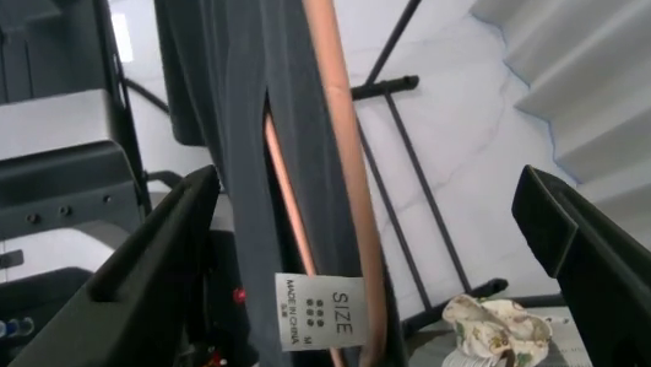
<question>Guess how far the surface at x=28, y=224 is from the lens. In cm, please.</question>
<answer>34.2 cm</answer>
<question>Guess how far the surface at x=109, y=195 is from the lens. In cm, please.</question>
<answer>35.5 cm</answer>
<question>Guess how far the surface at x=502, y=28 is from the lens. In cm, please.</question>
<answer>149.7 cm</answer>
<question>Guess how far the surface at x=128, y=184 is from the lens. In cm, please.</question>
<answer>36.0 cm</answer>
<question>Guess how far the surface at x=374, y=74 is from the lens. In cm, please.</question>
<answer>117.5 cm</answer>
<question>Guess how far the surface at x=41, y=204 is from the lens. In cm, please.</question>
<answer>35.0 cm</answer>
